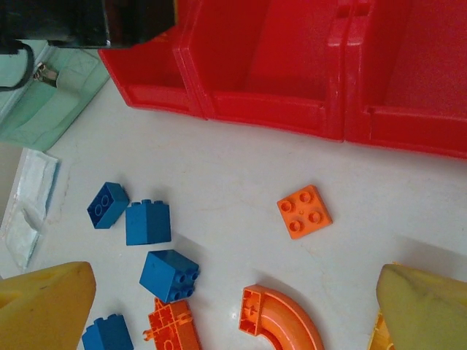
**Compute the position of the orange arch relative to the camera in inches. Axis convention: x right, y forward, z up.**
[1.4, 8.1, -4.2]

